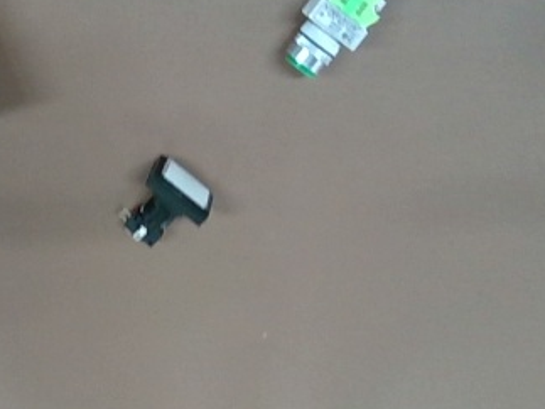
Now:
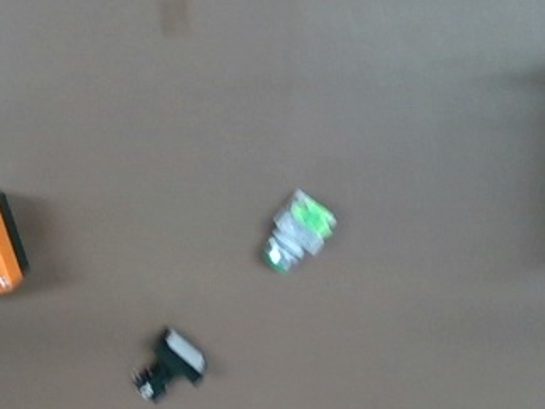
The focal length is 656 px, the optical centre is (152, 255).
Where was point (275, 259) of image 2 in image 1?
[302, 59]
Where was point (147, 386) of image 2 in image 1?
[140, 227]
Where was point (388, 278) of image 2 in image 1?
[447, 82]
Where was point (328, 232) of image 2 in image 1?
[373, 19]
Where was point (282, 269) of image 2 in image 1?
[310, 72]
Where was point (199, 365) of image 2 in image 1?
[204, 202]
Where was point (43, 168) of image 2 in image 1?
out of view
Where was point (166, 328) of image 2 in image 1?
[162, 157]
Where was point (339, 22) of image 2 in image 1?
out of view
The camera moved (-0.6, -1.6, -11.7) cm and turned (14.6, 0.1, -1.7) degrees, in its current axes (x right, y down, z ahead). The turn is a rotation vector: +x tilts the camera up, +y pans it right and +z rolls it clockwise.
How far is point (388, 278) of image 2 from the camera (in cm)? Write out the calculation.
In image 1: (447, 82)
Lens distortion: small
Corrected for the turn = (447, 82) rotated by (-14.6, -0.1, 1.7) degrees = (439, 261)
Parallax in x = 439 − 388 = 51 px
Pixels from centre = 439 − 152 = 287 px
Depth = (focal length × move right − pixels from centre × move ahead) / parallax = (656 × (-0.6) − 287 × (-11.7)) / 51 = (-393.6 − (-3357.9)) / 51 = 2964.3 / 51 = 58.1 cm
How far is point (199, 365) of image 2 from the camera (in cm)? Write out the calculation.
In image 1: (204, 202)
Lens distortion: small
Corrected for the turn = (204, 202) rotated by (-14.6, -0.1, 1.7) degrees = (203, 372)
Parallax in y = 372 − 365 = 7 px, too small to triangulate
Estimated depth ≈ 57.6 cm
